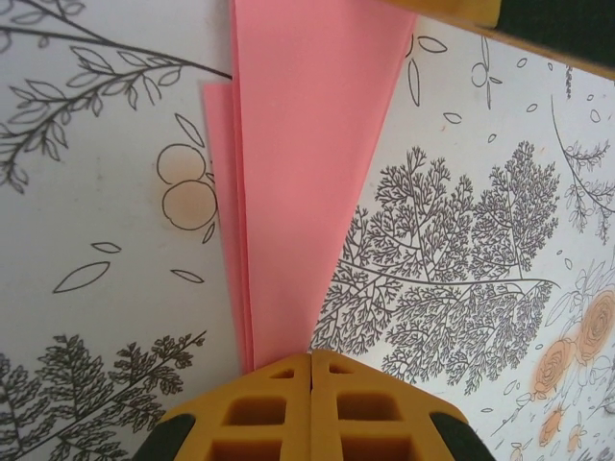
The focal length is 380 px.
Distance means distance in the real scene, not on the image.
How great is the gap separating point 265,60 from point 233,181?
0.02 meters

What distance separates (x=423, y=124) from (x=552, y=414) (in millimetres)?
171

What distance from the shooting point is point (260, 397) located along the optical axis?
7.1 centimetres

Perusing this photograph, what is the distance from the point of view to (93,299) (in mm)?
66

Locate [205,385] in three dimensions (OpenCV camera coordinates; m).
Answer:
(-0.021, 0.034, 0.081)

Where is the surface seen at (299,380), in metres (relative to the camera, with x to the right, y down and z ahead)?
(-0.001, 0.030, 0.076)

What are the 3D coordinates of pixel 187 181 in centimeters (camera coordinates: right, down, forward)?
(-2.1, -0.9, 7.0)

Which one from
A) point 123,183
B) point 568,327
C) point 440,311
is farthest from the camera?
point 568,327

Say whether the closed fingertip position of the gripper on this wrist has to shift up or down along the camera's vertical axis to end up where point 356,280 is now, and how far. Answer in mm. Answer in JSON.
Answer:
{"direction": "up", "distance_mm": 22}

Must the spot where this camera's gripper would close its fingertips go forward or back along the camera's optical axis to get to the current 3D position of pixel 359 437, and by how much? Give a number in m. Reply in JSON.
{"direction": "back", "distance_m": 0.035}

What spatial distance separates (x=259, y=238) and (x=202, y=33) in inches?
1.57

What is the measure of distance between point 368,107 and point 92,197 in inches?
2.35

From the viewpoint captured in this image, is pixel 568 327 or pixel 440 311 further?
pixel 568 327

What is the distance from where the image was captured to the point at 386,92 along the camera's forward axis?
0.290ft

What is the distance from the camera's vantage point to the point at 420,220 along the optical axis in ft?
0.34

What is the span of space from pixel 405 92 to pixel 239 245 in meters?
0.06

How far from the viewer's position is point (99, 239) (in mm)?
65

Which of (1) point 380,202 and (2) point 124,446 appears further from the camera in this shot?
(1) point 380,202

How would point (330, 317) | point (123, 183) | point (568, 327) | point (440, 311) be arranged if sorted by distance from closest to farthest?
point (123, 183) → point (330, 317) → point (440, 311) → point (568, 327)

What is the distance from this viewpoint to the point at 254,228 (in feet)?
0.26

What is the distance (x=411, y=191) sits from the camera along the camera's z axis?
10.1 centimetres

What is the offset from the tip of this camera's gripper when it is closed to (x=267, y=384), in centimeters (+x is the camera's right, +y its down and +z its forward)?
(-0.9, -0.5, -2.0)

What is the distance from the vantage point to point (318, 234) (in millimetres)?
87

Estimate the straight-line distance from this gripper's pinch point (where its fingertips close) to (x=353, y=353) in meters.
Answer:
0.01

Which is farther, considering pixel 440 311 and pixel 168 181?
pixel 440 311

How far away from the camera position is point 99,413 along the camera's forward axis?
7.1cm

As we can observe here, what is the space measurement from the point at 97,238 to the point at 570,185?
160 millimetres
